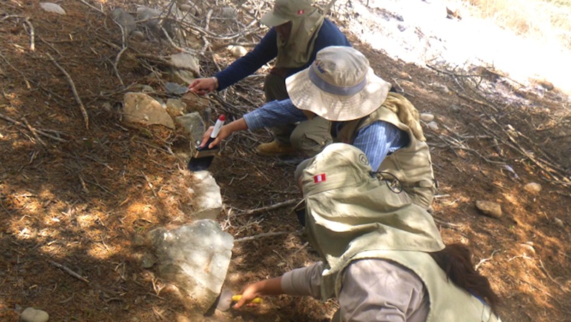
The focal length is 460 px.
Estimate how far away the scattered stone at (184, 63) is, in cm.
365.2
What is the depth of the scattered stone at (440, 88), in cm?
612.1
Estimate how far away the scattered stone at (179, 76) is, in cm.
350.2
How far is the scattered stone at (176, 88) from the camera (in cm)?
335.2
